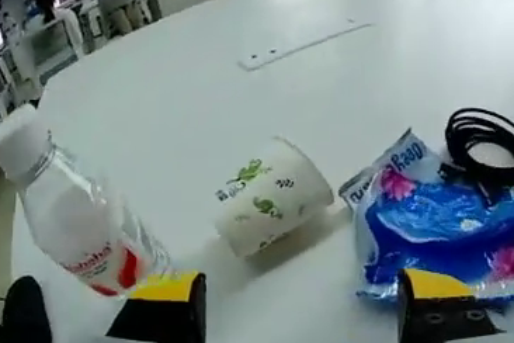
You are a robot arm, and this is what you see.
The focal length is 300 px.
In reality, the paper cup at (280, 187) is 8 cm wide.
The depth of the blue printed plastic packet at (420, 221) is 20 cm.
